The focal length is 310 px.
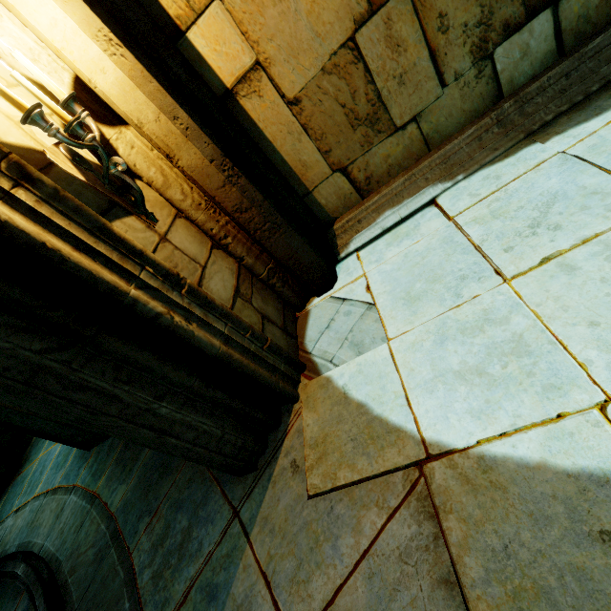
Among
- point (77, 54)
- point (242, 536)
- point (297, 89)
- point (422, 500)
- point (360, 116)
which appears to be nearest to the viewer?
point (422, 500)

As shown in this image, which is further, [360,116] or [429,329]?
[360,116]

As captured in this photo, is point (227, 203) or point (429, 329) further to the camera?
point (227, 203)

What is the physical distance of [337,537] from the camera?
1647 millimetres

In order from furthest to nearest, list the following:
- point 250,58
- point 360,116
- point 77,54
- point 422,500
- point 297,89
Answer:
point 360,116
point 297,89
point 250,58
point 77,54
point 422,500

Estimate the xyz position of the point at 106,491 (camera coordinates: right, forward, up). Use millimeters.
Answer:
(-2249, 3451, -2098)

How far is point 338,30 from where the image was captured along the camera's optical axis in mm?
2121

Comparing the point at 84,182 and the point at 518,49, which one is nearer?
the point at 84,182

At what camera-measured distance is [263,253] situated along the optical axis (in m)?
2.66

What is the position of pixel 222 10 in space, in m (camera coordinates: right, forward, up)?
(-0.55, 2.02, 1.95)

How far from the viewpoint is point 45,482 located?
15.6 feet

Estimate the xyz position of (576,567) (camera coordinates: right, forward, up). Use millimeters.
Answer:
(940, 1062, -911)

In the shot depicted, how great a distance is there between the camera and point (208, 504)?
2.37 m

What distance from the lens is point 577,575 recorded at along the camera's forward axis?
105 cm

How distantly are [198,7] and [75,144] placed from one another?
4.27ft

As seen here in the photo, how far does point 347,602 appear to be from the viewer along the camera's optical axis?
146 centimetres

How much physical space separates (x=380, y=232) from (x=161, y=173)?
1.87 meters

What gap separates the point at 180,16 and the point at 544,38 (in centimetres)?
258

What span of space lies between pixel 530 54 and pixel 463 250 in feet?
5.21

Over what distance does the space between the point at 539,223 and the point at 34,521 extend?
6.64m

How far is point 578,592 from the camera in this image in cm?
103

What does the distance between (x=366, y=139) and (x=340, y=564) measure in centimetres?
295

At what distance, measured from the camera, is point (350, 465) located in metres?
1.80
